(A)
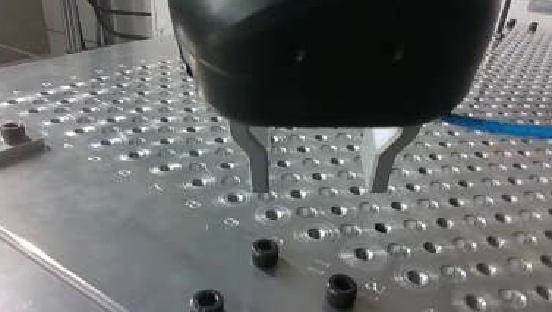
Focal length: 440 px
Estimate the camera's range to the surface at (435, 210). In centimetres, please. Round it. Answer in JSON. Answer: {"estimate_cm": 19}
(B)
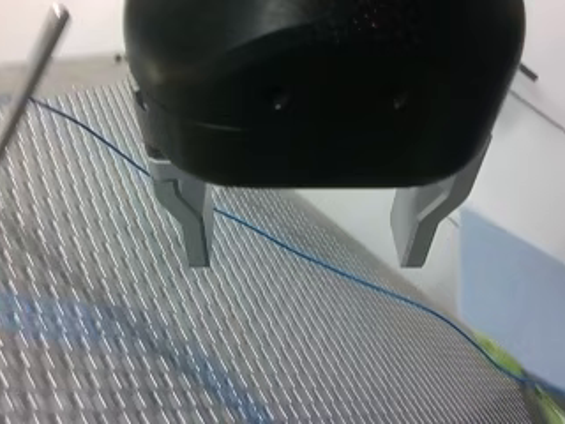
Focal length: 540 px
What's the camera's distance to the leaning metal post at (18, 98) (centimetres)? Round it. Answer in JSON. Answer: {"estimate_cm": 36}
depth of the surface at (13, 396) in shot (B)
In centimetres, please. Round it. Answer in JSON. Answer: {"estimate_cm": 30}
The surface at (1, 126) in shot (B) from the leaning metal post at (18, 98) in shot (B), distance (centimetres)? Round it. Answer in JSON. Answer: {"estimate_cm": 3}
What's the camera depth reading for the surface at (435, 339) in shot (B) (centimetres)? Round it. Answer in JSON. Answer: {"estimate_cm": 74}
